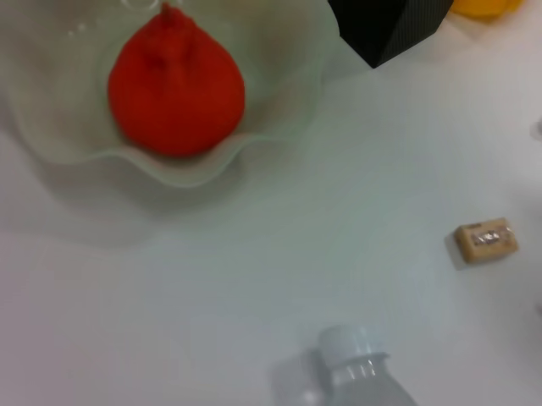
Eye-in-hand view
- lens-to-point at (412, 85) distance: 38.6 cm
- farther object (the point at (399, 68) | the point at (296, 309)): the point at (399, 68)
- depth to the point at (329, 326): 29.8 cm
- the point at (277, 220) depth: 32.3 cm
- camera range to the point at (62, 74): 33.7 cm
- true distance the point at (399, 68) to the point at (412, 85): 1.8 cm
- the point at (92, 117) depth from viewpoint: 33.1 cm
